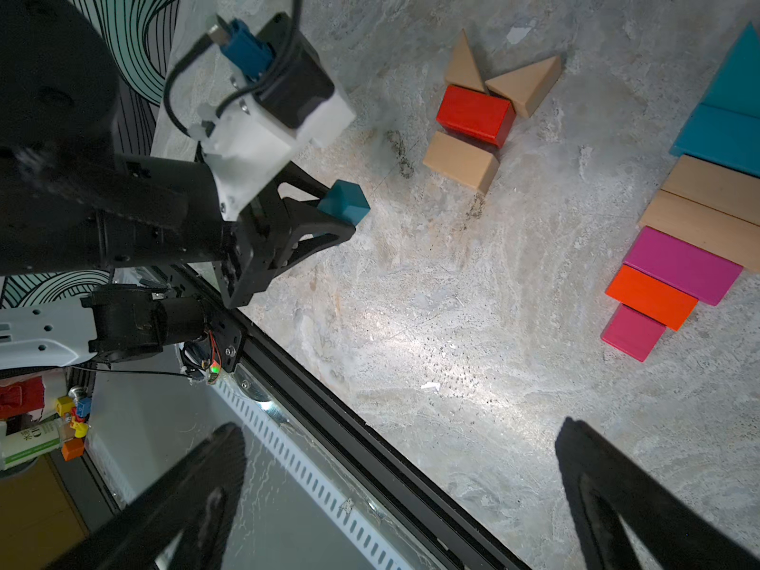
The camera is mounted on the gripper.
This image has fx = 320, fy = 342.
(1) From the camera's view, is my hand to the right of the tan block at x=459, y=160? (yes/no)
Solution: No
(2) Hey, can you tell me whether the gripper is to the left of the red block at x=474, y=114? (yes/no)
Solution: Yes
